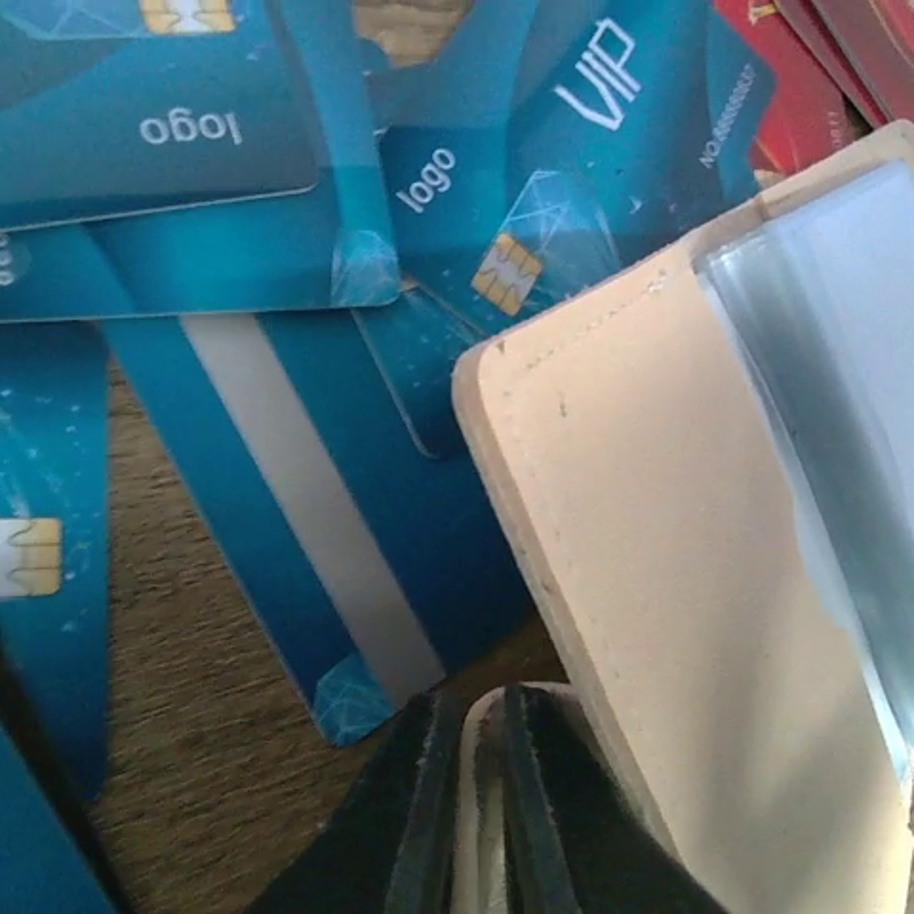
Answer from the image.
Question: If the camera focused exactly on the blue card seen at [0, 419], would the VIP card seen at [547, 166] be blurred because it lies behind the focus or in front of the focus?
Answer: behind the focus

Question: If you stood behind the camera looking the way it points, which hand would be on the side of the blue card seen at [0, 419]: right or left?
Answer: left

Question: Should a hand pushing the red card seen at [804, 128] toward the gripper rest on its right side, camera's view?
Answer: yes

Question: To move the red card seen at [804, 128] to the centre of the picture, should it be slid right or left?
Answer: left

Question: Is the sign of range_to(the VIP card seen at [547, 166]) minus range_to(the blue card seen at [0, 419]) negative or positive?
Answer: positive

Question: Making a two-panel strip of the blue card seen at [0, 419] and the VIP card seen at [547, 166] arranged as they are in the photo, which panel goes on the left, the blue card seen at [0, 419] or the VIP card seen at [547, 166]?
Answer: the blue card

